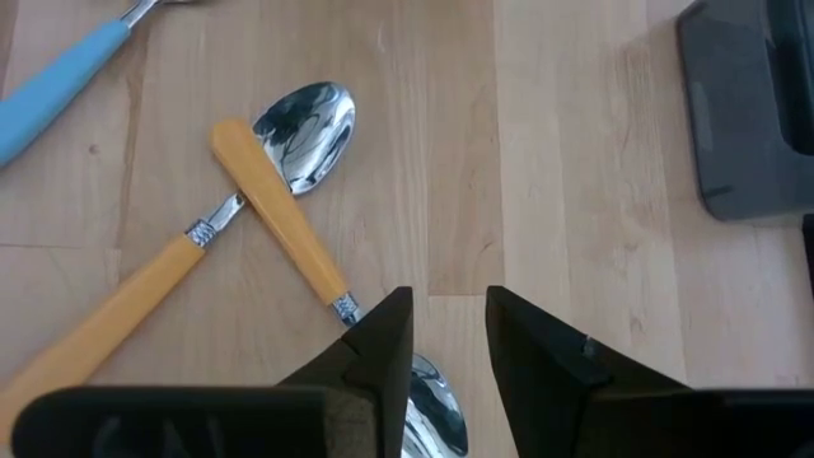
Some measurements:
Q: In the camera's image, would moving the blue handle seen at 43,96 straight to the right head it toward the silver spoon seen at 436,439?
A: Yes.
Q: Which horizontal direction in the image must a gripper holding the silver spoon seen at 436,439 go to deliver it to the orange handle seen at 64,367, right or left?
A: Left.
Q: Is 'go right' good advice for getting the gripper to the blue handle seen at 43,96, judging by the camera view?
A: No.
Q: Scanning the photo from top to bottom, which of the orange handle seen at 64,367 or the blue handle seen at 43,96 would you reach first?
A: The blue handle.
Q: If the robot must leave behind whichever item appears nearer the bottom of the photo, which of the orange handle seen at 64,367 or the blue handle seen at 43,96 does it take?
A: The blue handle.
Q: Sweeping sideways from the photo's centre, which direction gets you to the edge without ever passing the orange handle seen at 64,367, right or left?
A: Right.
